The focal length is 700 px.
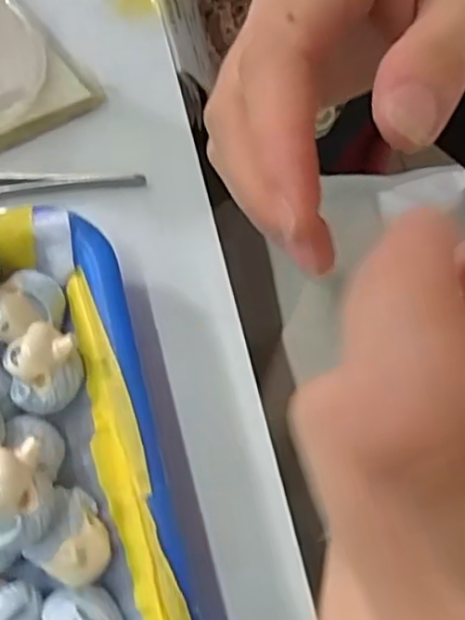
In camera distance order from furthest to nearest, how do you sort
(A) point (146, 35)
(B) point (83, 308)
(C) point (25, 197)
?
(A) point (146, 35) > (C) point (25, 197) > (B) point (83, 308)

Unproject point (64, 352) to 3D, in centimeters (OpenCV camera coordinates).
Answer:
(-5.1, 1.3, 21.1)

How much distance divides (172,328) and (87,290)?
0.04m

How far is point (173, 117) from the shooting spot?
279 millimetres

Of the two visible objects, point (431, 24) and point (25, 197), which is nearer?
point (431, 24)

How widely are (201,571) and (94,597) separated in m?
0.03

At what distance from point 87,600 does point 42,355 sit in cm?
7.1

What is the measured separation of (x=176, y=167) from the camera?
0.27m

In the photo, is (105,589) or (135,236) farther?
(135,236)

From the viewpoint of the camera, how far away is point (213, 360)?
9.89 inches

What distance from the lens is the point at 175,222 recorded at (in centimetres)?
26.4

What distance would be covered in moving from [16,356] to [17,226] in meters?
0.05

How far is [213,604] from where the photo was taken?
0.20 metres

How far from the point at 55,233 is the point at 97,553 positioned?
0.329 ft

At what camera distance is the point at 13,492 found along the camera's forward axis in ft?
0.60

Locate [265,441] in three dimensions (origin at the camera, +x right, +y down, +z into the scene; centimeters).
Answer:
(1.1, 4.6, 24.7)

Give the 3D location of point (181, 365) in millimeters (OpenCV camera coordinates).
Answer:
(-19, 20, 251)

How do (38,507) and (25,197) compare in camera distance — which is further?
(25,197)

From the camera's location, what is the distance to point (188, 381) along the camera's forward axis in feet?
0.82

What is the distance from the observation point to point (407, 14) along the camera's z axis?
0.18 metres

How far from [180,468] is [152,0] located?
0.20 meters

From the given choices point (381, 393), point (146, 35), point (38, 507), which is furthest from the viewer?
point (146, 35)

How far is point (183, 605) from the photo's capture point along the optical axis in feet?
0.64
